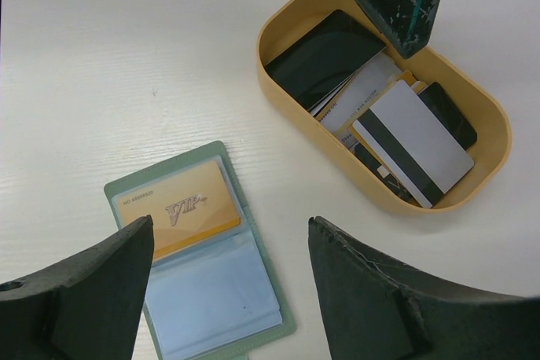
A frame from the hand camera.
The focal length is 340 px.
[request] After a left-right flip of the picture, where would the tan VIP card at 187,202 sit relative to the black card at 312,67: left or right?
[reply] Right.
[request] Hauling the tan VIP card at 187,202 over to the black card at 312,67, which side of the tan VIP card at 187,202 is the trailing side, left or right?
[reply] Left.
